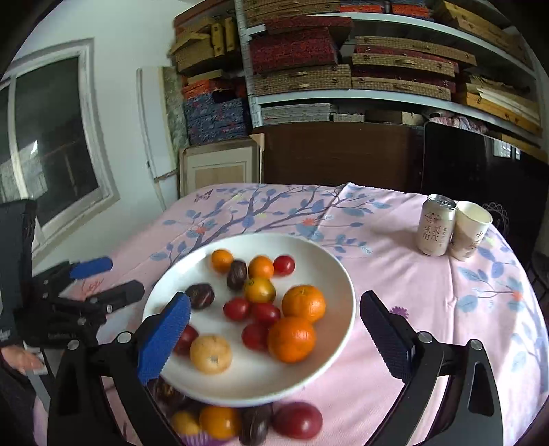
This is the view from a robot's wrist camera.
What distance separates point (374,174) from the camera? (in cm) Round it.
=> about 96 cm
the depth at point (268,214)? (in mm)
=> about 463 mm
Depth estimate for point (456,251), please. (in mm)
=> about 255 mm
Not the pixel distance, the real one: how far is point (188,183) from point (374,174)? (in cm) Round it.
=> about 118 cm
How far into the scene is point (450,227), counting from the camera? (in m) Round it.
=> about 0.24 m
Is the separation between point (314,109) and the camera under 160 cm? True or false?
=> true
